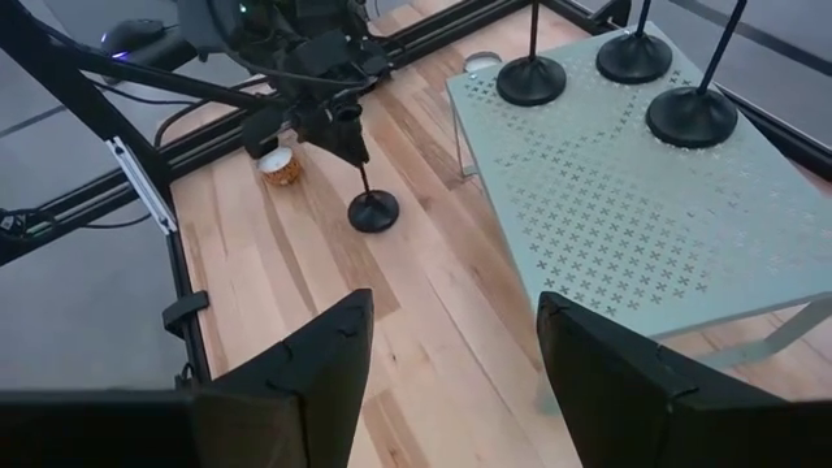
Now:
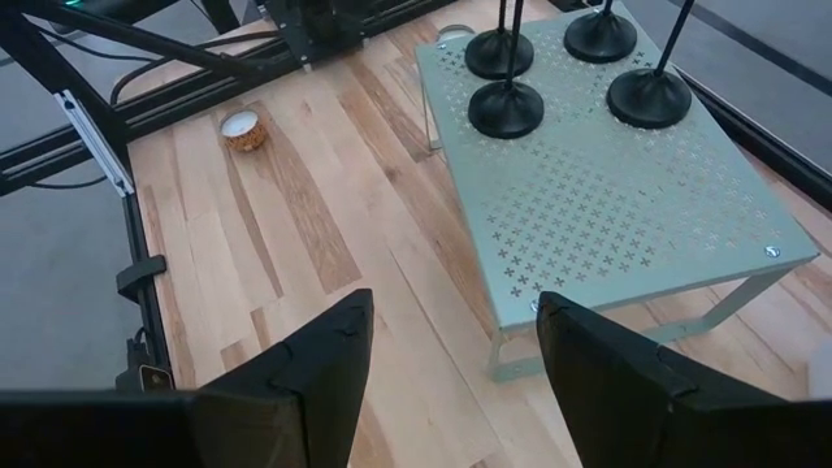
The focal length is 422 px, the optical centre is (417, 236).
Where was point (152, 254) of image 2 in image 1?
[195, 289]
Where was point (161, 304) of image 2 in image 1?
[205, 340]
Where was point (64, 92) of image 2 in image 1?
[114, 139]
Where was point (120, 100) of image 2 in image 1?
[163, 143]
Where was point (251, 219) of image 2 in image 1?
[289, 252]
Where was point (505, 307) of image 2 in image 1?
hidden
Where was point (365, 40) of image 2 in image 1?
[393, 73]
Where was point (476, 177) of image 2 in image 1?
[516, 205]
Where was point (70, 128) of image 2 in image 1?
[119, 171]
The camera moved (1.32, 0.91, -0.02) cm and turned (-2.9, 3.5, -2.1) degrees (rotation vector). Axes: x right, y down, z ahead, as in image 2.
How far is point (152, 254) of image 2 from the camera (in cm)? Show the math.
Same point in image 1: (195, 289)
Lens distortion: small
Corrected for the turn = (195, 289) rotated by (2.9, -3.5, 2.1) degrees = (161, 260)
Disparity in x = 161 - 152 = 9 px, too small to triangulate
Depth ≈ 54.8 cm
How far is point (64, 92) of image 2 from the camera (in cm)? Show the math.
Same point in image 1: (114, 139)
Lens distortion: small
Corrected for the turn = (114, 139) rotated by (2.9, -3.5, 2.1) degrees = (73, 99)
Disparity in x = 73 - 64 = 9 px, too small to triangulate
Depth ≈ 56.8 cm
